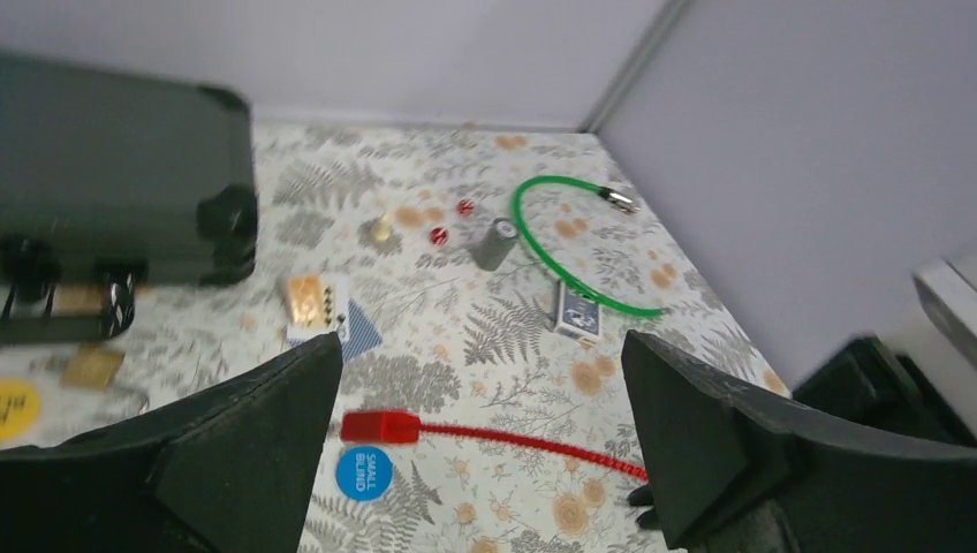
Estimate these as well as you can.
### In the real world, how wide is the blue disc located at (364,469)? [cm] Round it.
about 5 cm

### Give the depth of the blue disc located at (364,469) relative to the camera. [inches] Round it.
about 18 in

